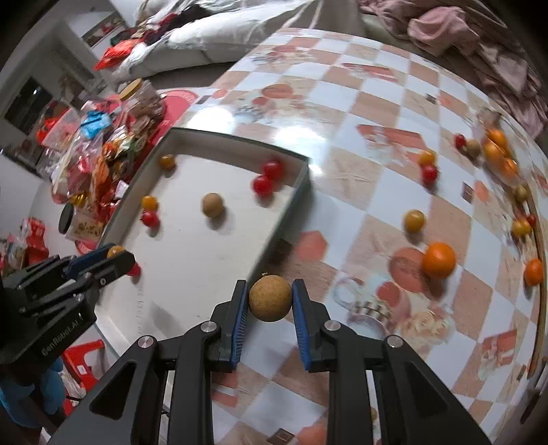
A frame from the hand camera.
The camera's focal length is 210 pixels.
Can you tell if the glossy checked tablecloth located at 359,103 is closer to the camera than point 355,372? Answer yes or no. No
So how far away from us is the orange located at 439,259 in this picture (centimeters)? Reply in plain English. The orange located at 439,259 sits 13.7 centimeters from the camera.
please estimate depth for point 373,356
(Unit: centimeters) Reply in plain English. Looking through the camera, point 373,356 is about 6.1 centimeters away.
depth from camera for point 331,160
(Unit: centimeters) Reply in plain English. From the lens, point 331,160 is about 21.8 centimeters away.
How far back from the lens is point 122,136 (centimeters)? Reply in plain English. From where the picture was taken, point 122,136 is about 54.5 centimeters away.
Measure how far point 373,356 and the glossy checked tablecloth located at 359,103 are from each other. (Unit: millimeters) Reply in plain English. The distance from point 373,356 to the glossy checked tablecloth located at 359,103 is 299 millimeters.
